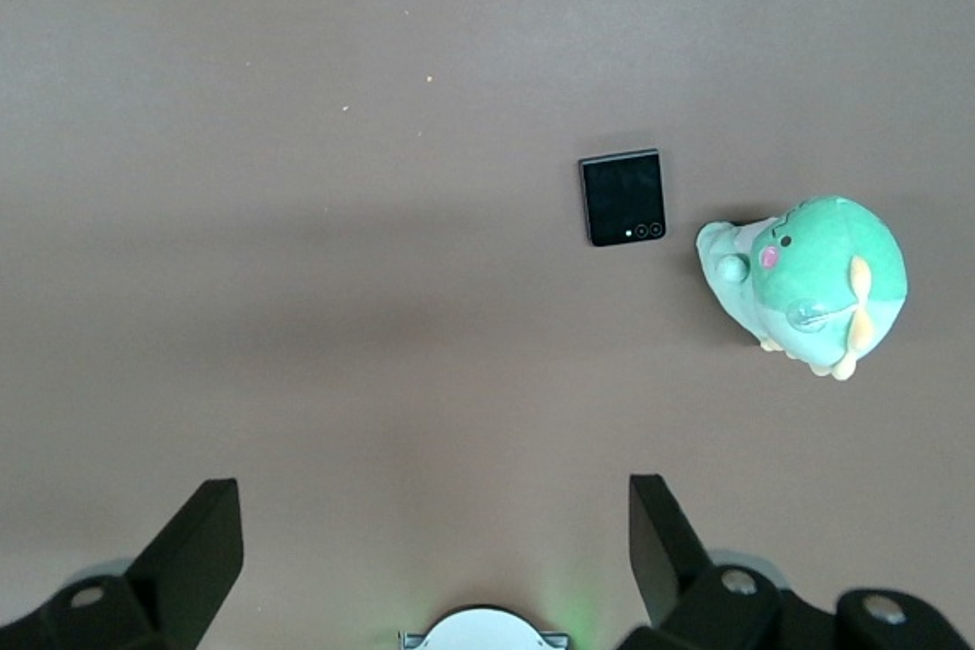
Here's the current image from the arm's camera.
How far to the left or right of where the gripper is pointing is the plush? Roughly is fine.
24 cm right
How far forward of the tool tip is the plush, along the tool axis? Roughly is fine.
around 29 cm
